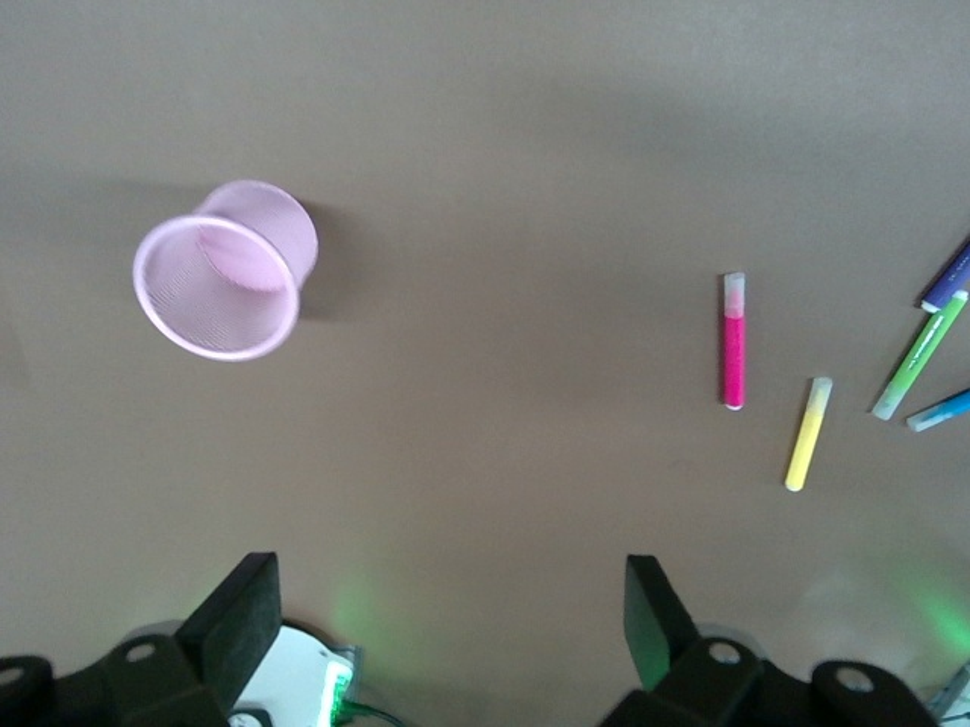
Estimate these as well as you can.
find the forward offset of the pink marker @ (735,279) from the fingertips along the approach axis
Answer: 31.2 cm
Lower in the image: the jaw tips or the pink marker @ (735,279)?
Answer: the jaw tips
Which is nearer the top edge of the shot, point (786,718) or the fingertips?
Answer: the fingertips
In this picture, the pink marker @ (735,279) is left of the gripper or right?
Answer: right
